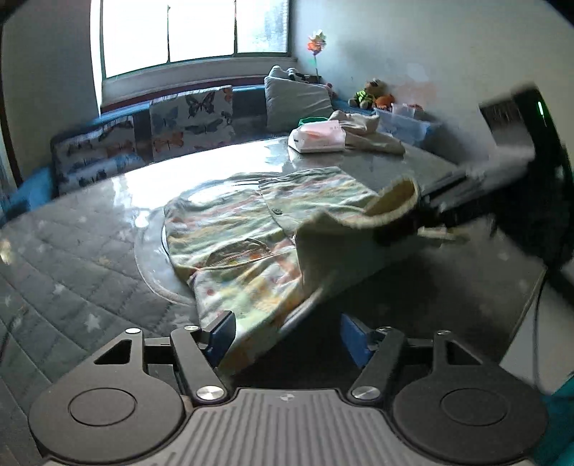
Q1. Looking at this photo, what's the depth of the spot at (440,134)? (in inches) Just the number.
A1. 62.2

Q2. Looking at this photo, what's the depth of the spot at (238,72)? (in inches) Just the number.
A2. 89.4

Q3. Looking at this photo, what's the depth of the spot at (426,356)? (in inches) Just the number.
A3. 3.3

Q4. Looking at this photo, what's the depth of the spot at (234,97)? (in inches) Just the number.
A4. 69.3

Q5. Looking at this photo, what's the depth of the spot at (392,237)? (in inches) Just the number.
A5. 8.2

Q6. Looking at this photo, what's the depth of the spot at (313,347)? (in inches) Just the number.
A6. 8.7

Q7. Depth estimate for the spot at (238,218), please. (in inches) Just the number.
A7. 14.9

